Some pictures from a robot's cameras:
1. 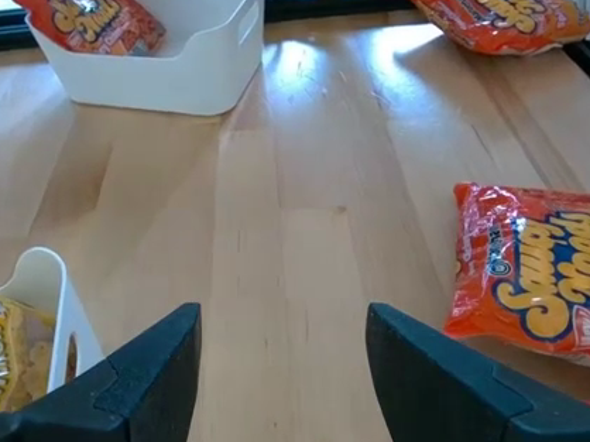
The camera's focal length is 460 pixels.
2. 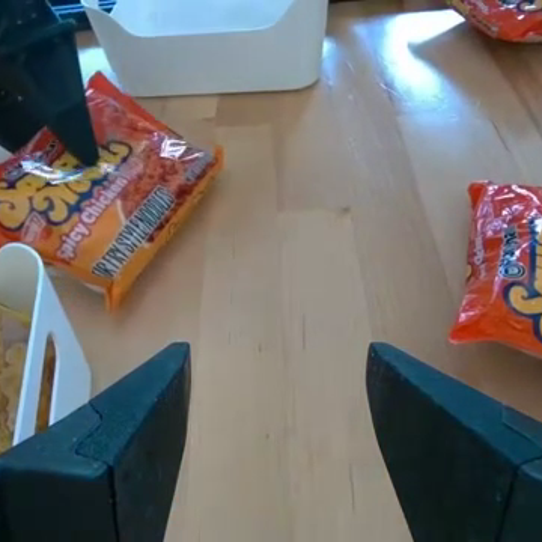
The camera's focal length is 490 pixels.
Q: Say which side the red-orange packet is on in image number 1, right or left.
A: Left.
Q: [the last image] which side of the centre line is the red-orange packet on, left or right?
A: Left.
